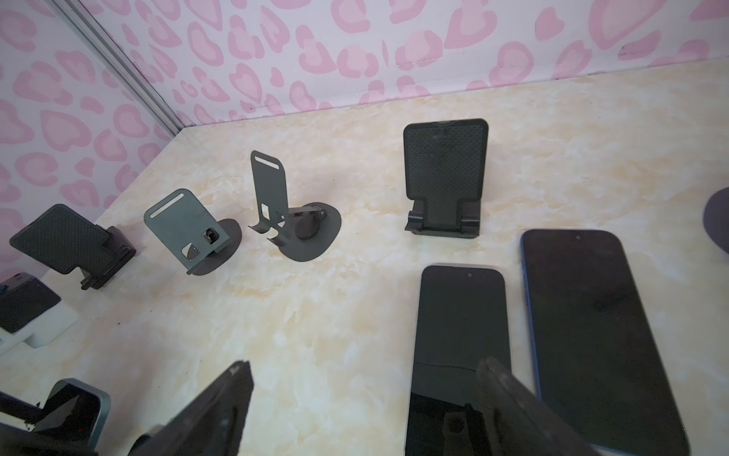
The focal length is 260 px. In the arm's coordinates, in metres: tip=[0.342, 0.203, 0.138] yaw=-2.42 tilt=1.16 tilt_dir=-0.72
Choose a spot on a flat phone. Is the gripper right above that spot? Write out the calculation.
Flat phone: pixel (461, 335)
Where the gripper would land: (408, 409)
Gap right in the image ~ 0.048 m
Gap up in the image ~ 0.044 m
Image right, in the arm's axes = (cos(yaw), sin(yaw)) = (cos(-2.42), sin(-2.42)) = (-0.751, -0.661)
Image up, in the arm's axes = (-sin(yaw), cos(yaw)) = (0.661, -0.751)
Move = gap right * image right + gap up * image up = 0.048 * (-0.751, -0.661) + 0.044 * (0.661, -0.751) = (-0.007, -0.065) m
New position = tip + move = (0.342, 0.203) + (-0.007, -0.065) = (0.335, 0.138) m
Length of the move = sqrt((-0.007)**2 + (-0.065)**2) = 0.065 m
Lined up (within 0.02 m)? 0.065 >= 0.02, so no
